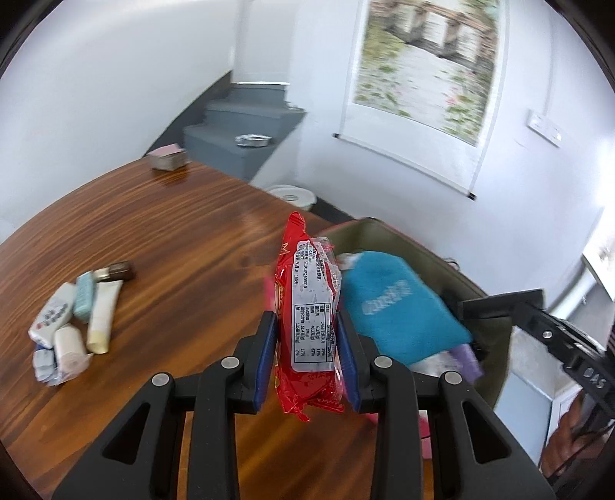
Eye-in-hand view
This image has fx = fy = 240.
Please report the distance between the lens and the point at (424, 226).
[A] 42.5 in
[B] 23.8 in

A

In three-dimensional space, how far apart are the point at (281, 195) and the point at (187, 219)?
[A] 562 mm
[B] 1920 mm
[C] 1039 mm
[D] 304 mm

C

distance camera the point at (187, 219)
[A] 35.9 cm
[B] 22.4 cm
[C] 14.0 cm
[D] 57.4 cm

A

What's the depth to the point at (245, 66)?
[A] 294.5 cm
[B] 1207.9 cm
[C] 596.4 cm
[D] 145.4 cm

D

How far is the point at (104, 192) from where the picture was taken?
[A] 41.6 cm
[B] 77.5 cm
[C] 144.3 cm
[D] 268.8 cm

A

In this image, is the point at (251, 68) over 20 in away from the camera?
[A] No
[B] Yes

B

